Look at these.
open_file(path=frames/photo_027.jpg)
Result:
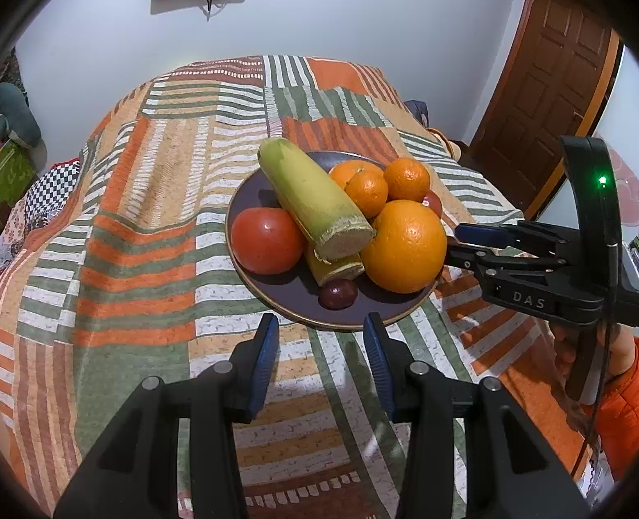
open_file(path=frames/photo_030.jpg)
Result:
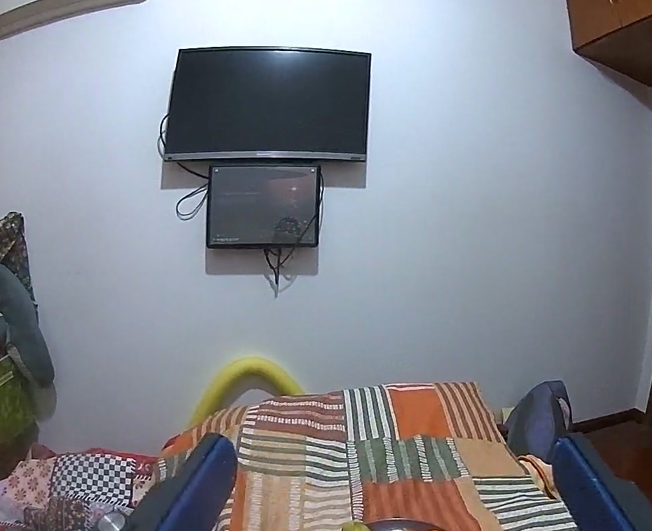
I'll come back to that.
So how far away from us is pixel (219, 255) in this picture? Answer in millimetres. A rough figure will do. 1478 millimeters
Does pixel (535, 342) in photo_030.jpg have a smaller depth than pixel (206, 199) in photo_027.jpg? no
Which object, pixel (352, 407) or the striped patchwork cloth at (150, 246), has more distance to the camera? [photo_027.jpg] the striped patchwork cloth at (150, 246)
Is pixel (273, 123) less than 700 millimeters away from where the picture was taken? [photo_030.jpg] no
